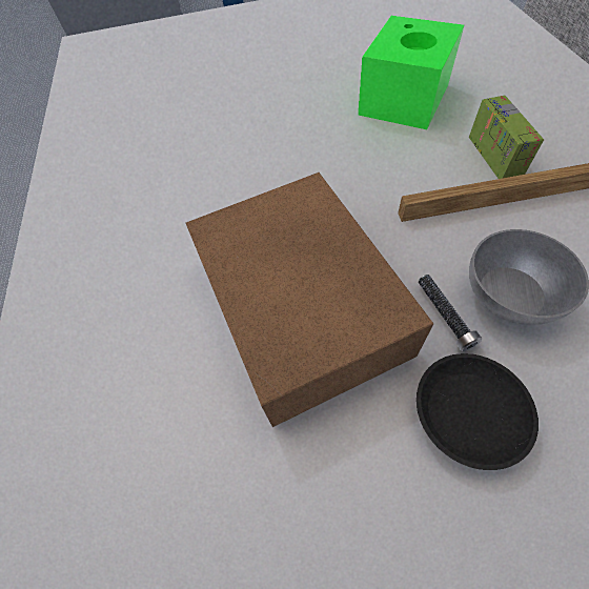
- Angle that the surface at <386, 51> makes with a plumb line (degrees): 90°
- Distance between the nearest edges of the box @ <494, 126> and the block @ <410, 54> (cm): 4.8 centimetres
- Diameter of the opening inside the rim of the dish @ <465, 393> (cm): 7.4 centimetres
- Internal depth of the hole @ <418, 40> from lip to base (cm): 1.7 centimetres
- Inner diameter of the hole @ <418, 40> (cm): 4.0 centimetres
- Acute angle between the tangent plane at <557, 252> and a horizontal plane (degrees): 81°
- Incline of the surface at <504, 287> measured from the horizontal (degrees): 0°
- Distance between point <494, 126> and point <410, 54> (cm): 12.1 centimetres
